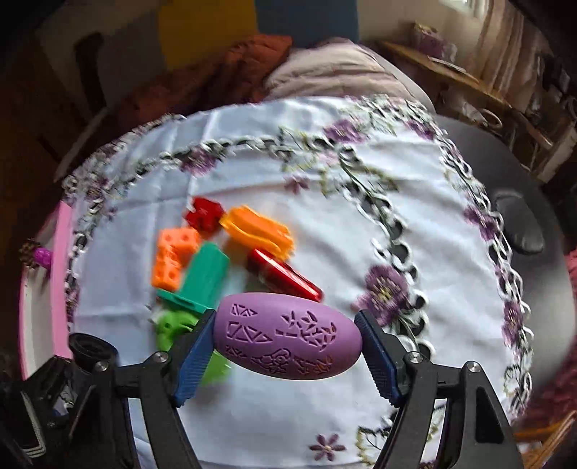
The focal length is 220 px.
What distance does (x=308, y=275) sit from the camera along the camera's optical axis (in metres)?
0.20

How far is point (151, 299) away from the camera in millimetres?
197

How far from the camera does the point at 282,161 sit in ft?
0.87

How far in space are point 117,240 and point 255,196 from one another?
197mm

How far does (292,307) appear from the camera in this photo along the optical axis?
99 millimetres

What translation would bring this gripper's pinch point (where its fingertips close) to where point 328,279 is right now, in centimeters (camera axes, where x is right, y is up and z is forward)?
(3.6, 1.2, 6.8)

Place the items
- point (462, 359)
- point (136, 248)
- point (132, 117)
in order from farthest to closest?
point (132, 117)
point (136, 248)
point (462, 359)

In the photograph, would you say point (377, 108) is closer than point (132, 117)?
Yes

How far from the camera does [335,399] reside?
14.8cm

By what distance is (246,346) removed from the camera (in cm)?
9.1

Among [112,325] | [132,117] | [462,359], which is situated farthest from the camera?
[132,117]

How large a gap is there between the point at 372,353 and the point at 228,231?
16.4 cm

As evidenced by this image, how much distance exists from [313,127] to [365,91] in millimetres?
214

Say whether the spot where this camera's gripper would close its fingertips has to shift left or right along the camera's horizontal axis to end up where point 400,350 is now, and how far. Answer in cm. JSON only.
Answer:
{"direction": "right", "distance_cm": 4.5}

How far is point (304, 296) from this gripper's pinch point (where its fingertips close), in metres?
0.04

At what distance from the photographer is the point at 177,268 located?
203 mm

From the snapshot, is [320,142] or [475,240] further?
[320,142]

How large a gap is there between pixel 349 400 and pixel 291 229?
16.9 cm

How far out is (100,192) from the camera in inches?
11.44

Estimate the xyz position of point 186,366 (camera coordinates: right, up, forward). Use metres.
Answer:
(-0.038, -0.043, 0.070)

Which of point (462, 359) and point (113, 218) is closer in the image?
point (462, 359)

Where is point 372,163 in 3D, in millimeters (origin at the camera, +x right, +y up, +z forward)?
(110, 115, 256)

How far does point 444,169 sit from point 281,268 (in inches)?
11.00

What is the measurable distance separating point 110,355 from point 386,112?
0.53 meters

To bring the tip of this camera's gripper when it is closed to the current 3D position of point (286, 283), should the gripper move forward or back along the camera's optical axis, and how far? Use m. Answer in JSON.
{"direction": "forward", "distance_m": 0.047}

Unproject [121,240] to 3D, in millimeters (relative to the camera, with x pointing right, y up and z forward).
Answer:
(-220, 17, 234)

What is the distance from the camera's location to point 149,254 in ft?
0.73
